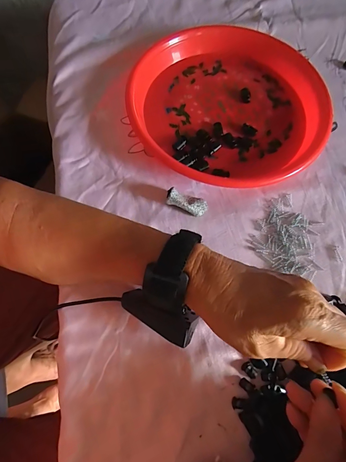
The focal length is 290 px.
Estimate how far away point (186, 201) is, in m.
0.320
